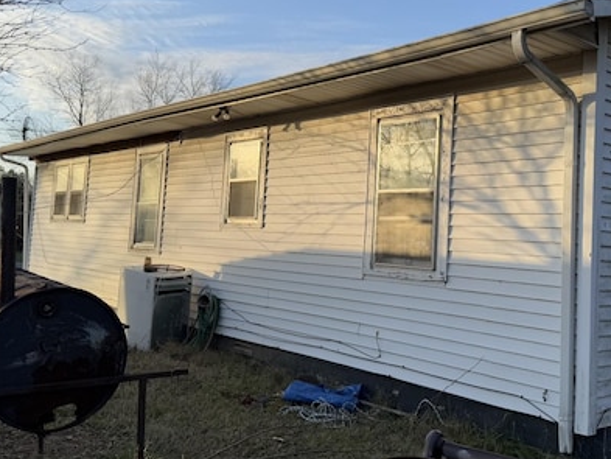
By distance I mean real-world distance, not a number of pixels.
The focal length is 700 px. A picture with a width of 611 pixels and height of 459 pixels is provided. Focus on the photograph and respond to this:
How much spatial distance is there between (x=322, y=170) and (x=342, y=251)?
3.11ft

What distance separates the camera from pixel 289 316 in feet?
26.0

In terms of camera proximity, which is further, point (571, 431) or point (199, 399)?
point (199, 399)

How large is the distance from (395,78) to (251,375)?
3595 mm

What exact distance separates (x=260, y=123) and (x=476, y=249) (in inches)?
143

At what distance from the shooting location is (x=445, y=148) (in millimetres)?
6199

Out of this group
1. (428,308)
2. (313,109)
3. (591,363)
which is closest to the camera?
(591,363)

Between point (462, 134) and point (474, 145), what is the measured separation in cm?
18

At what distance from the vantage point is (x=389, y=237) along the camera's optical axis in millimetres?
6719

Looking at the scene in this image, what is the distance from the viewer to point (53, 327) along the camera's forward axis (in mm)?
3421

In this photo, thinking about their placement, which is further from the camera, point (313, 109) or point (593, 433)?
point (313, 109)

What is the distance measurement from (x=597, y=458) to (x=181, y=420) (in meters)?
3.29

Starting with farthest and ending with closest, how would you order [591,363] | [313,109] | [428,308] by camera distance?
[313,109] > [428,308] > [591,363]

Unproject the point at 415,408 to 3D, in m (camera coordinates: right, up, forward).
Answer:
(0.99, -1.59, 6.35)

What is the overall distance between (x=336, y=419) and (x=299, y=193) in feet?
8.61

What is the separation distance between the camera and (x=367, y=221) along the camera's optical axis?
22.7 ft

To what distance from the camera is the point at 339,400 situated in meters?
6.62

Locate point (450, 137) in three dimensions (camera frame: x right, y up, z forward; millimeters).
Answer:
(1285, 815, 6165)

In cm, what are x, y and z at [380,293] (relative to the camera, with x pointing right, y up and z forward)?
(72, -61, 676)

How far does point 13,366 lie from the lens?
3.31 meters

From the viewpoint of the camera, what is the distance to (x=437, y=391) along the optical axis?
6.20 meters

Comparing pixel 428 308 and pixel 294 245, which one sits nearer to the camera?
pixel 428 308

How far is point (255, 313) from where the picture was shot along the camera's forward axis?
8442mm
